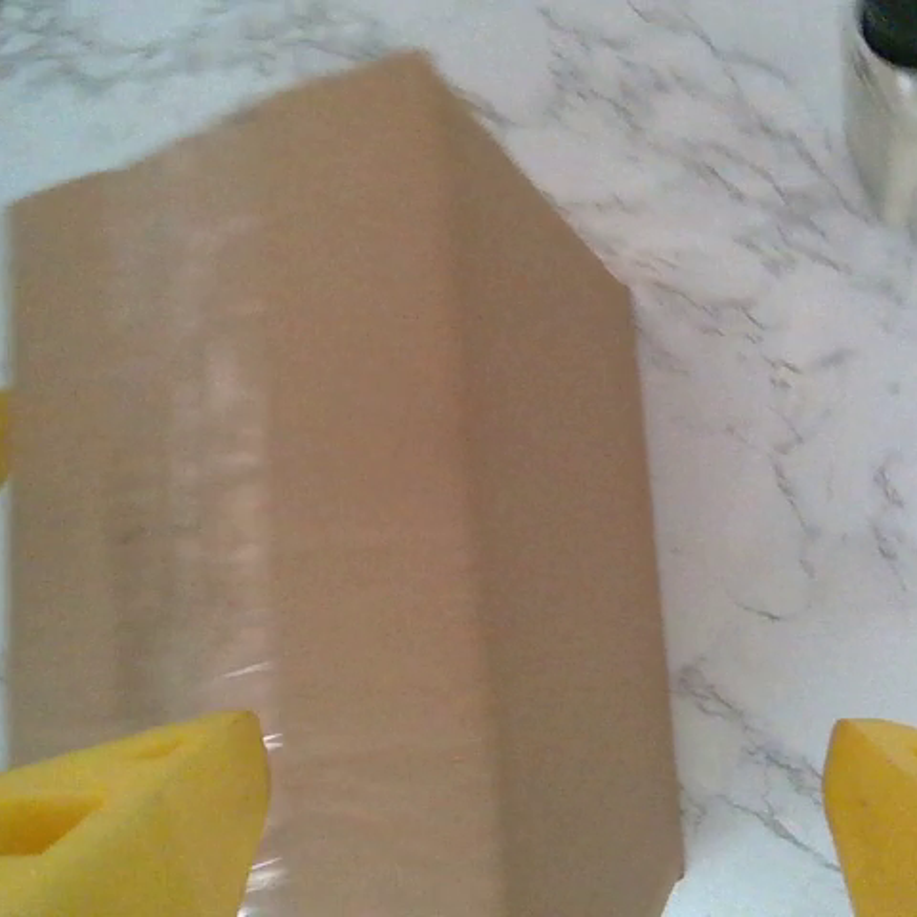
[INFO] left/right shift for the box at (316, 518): Left by 4.8 centimetres
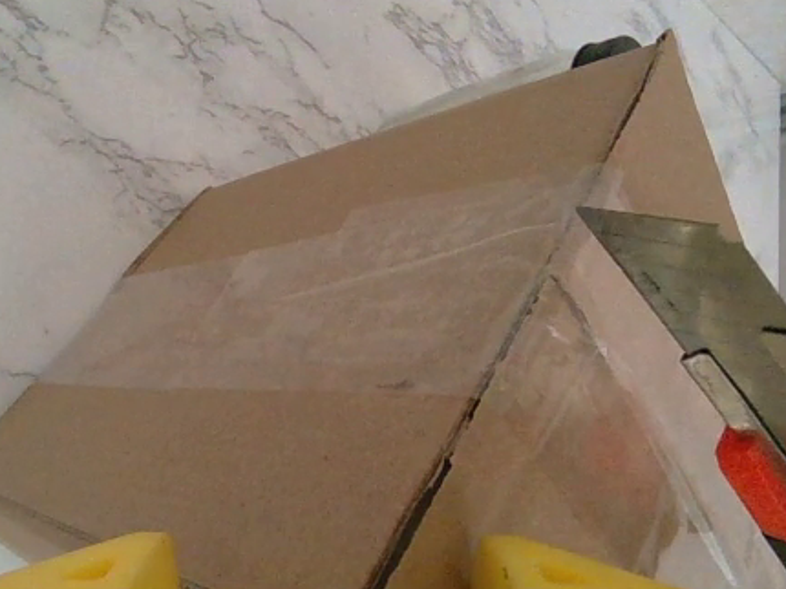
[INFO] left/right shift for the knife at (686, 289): Right by 4.9 centimetres
